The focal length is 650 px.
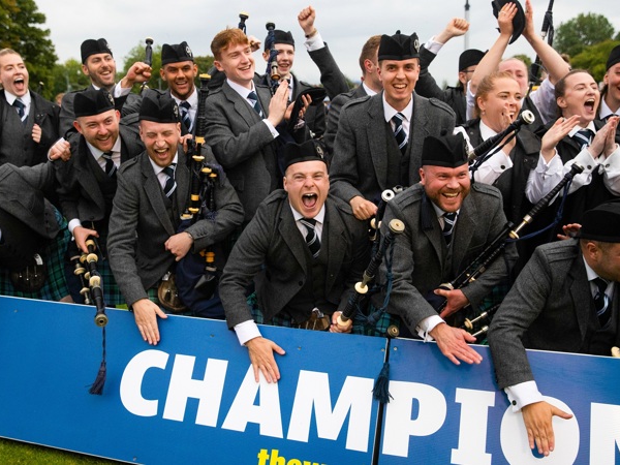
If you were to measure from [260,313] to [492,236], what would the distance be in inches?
63.6

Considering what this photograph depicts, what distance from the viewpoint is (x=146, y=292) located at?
423 centimetres

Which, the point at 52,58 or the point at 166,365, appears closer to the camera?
the point at 166,365

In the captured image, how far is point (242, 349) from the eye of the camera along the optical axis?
3857mm

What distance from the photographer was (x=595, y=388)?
11.0ft

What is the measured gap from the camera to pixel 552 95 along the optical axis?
5271 millimetres

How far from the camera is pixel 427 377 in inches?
139

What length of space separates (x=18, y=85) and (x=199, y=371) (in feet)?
11.7

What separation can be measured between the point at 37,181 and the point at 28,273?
76cm

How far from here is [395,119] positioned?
442 cm

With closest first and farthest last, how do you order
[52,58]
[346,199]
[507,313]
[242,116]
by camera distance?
[507,313]
[346,199]
[242,116]
[52,58]

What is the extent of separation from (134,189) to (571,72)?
3.20m

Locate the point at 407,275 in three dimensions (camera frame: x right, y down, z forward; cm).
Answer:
(56, 25, 379)

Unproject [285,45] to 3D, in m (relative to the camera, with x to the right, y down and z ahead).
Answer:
(-0.24, -1.84, 6.43)

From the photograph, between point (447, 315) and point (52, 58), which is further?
point (52, 58)

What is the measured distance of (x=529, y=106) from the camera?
531 cm

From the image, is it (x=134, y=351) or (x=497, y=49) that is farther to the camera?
(x=497, y=49)

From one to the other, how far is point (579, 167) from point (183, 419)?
274cm

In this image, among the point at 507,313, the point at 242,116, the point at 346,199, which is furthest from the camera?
the point at 242,116

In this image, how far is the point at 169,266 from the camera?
15.2 feet

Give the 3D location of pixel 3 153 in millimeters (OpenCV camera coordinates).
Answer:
(-2787, -720, 5795)

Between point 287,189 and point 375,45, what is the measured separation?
84.7 inches

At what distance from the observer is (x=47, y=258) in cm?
527
